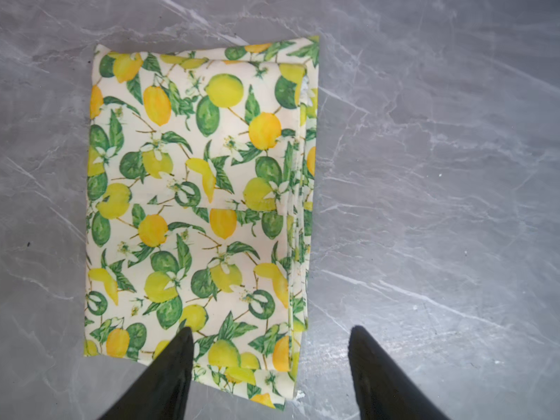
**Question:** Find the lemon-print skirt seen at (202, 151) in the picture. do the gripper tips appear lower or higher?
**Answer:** lower

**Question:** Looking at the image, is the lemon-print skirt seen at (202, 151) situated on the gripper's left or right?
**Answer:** left

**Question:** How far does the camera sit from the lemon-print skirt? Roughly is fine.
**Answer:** 17 centimetres

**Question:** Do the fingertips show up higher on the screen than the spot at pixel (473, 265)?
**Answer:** no

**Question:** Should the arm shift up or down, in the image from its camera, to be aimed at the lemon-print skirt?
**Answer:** up

